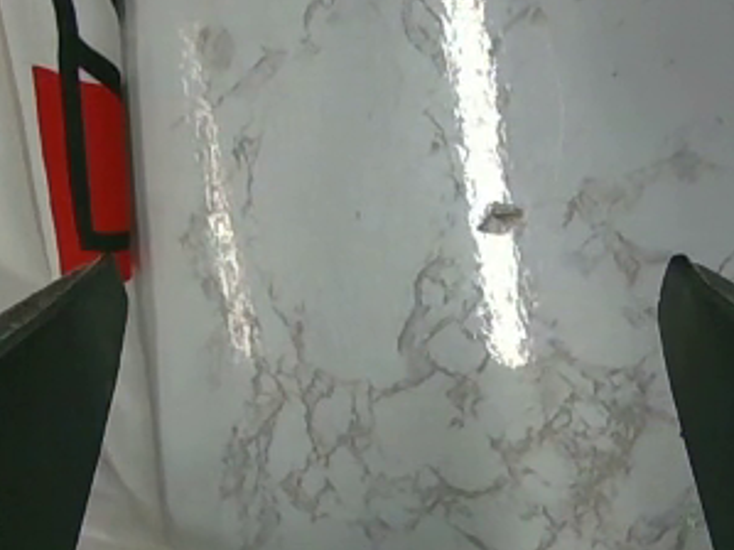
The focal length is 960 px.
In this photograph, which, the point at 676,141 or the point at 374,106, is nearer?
the point at 676,141

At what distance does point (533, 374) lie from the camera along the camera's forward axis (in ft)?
0.87

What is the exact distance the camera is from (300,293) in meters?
0.29

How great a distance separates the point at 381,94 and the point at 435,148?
0.068 feet

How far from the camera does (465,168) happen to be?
9.89 inches

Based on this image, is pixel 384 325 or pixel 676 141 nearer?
pixel 676 141

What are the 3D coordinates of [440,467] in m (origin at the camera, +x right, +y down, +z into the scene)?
(0.022, 0.056, 0.289)

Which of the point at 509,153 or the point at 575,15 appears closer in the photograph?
the point at 575,15

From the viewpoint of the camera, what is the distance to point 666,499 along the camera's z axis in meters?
0.26

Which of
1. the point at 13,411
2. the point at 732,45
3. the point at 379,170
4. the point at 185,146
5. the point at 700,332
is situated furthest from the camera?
the point at 185,146

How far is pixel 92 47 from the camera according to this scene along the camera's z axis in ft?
0.93

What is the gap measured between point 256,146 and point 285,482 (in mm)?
111

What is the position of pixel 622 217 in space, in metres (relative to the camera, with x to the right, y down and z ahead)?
(0.064, -0.014, 0.237)

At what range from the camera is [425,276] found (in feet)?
0.88

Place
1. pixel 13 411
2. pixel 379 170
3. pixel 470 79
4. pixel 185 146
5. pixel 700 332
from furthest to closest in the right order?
pixel 185 146, pixel 379 170, pixel 470 79, pixel 700 332, pixel 13 411

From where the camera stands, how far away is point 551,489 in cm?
27.4

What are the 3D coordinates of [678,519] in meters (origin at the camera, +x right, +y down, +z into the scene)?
(0.083, 0.064, 0.260)

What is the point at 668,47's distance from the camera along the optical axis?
8.53 inches

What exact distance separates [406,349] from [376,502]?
2.15 inches

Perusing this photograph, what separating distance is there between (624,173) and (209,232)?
0.423ft

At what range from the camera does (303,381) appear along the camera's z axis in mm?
301

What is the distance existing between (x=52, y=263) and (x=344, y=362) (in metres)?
0.10
